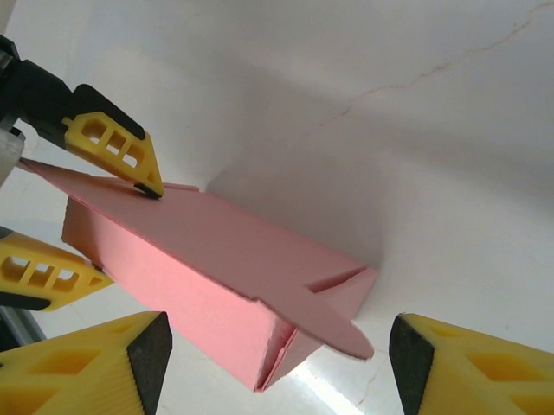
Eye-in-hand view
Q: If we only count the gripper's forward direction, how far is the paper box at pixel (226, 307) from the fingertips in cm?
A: 3.4
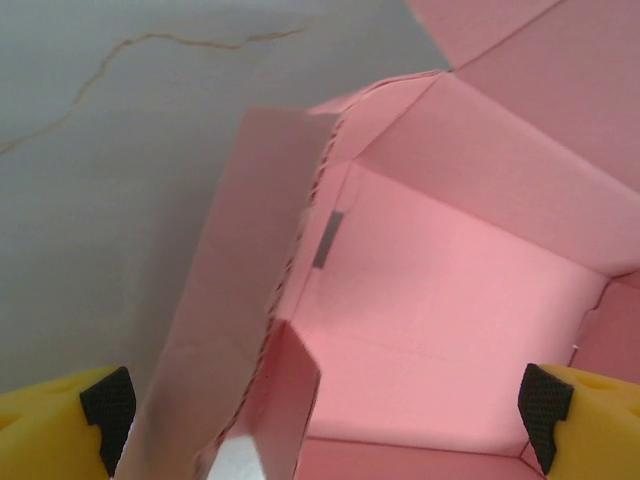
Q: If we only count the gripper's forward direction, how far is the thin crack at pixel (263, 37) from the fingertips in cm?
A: 10.1
